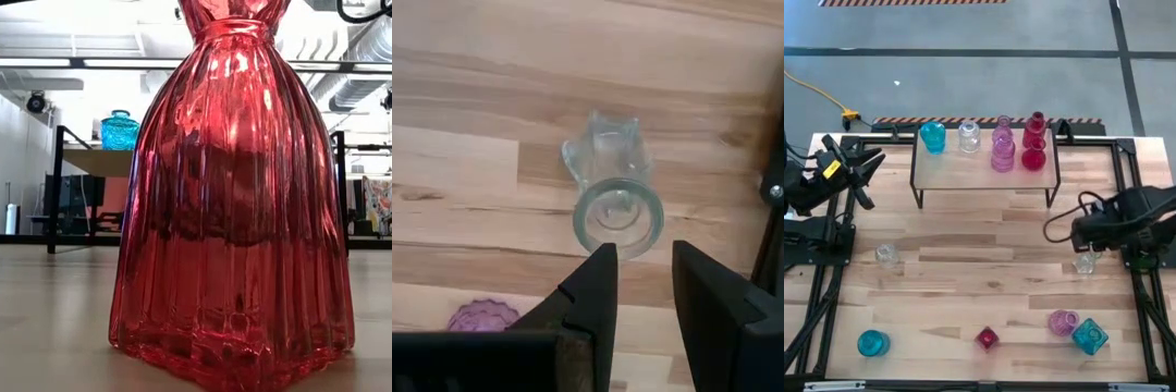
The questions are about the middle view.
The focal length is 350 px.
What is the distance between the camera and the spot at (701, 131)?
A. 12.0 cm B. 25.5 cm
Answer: B
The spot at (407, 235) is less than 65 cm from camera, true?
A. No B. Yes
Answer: B
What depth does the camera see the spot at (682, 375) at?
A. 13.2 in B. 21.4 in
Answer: A
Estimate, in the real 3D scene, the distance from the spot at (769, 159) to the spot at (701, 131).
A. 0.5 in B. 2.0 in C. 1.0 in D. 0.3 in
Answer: B
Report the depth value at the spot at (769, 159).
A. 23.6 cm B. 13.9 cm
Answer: A
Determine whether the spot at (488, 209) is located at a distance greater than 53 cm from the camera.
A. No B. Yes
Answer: A
